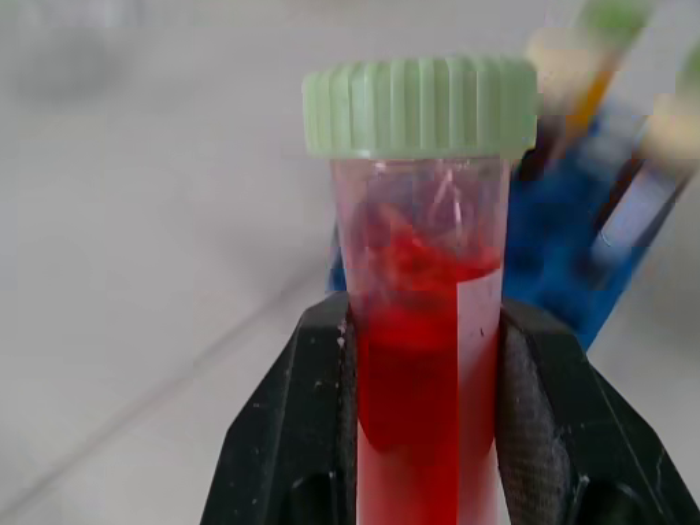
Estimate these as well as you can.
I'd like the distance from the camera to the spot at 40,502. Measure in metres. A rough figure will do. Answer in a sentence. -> The camera is 0.24 m from the spot at 40,502.
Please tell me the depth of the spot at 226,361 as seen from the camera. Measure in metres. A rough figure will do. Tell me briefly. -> Close to 0.28 m.
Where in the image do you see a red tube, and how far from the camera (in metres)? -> 417,366, 0.08 m
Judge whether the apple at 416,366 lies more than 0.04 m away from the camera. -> I don't see an apple.
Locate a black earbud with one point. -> I don't see the black earbud anywhere in the frame.
